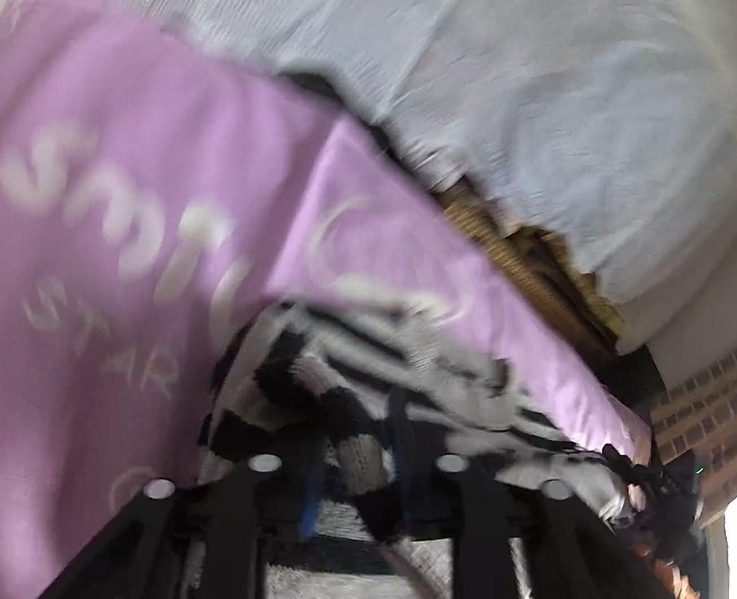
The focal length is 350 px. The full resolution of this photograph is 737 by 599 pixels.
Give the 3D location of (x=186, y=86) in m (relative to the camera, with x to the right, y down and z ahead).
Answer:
(-0.152, -0.184, 0.222)

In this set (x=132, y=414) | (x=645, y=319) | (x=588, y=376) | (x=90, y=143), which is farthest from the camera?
(x=645, y=319)

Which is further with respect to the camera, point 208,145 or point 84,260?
point 208,145

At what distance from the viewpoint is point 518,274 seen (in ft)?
1.91

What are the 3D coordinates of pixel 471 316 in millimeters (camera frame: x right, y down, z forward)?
(101, 16, 326)

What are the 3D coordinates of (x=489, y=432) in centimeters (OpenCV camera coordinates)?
(10.0, 10.8, 25.7)

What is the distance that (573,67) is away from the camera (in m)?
0.34

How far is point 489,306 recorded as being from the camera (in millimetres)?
351

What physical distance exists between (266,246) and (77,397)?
0.15m

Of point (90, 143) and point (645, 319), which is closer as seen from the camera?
point (90, 143)

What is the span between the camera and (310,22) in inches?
13.14

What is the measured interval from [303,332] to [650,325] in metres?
0.96

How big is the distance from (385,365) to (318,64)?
39.7 centimetres

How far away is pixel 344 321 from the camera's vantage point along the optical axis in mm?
220

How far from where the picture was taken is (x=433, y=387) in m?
0.24

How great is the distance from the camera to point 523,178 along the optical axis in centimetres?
46.5

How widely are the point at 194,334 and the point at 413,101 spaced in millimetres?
421

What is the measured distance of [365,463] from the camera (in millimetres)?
89

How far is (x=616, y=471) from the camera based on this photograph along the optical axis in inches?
9.77

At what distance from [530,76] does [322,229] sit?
0.39 m

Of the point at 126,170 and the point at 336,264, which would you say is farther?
the point at 336,264

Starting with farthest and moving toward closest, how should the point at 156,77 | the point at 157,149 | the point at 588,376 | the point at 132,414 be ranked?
the point at 588,376 → the point at 156,77 → the point at 157,149 → the point at 132,414

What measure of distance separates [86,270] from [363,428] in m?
0.14
